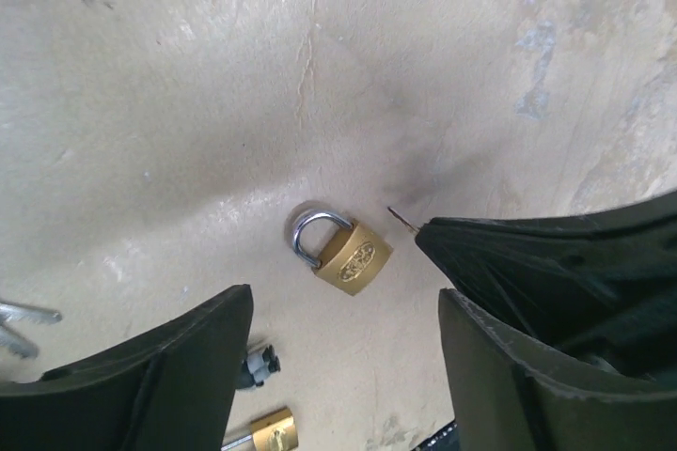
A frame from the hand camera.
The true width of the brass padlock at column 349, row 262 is 3.6 cm.
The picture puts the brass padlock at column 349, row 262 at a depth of 21.8 cm.
